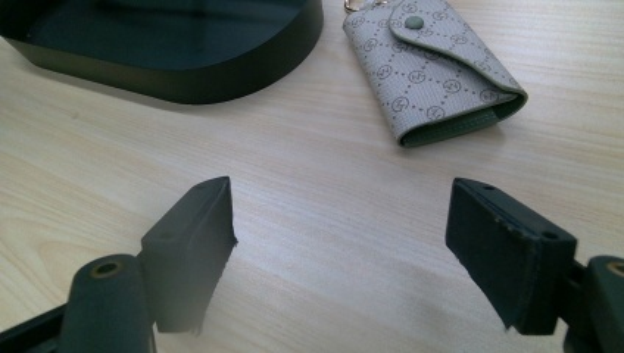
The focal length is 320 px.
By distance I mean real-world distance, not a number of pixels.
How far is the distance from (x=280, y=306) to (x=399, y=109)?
0.108 meters

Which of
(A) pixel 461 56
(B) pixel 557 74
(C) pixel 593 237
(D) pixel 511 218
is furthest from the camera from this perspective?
(B) pixel 557 74

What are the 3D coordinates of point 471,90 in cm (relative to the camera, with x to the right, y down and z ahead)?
(7.8, -4.2, 15.4)

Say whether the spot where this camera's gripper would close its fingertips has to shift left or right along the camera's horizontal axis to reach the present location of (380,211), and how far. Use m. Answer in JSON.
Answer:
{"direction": "right", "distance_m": 0.024}

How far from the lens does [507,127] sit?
6.45 inches

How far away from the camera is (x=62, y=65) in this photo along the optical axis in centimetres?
23.9

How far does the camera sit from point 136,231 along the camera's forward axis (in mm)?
167

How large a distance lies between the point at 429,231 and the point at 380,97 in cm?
7.4

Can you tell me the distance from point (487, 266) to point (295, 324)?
3.24 inches

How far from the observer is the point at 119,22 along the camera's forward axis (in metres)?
0.278

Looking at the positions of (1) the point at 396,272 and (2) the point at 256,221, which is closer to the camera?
(1) the point at 396,272

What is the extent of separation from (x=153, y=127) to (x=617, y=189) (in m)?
0.248

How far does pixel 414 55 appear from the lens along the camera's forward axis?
170 millimetres

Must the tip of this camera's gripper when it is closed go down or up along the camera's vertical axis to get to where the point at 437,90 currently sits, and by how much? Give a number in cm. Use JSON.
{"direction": "up", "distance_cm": 5.1}

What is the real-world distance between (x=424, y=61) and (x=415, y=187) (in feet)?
0.222

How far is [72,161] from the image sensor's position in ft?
0.663

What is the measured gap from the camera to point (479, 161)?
0.157 meters

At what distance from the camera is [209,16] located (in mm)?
258

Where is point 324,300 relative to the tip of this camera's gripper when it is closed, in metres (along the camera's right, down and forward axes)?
(-0.003, 0.044, 0.023)

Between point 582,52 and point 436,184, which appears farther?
point 582,52

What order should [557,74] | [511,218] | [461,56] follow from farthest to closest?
[557,74] > [461,56] > [511,218]

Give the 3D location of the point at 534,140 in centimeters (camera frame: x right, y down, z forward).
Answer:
(11.2, -1.8, 15.8)

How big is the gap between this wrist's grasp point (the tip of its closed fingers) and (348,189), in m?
0.049

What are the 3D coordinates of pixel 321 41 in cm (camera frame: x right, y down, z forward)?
(0.8, -9.5, 22.3)

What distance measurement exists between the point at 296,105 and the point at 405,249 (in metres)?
0.106

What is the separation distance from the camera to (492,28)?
203mm
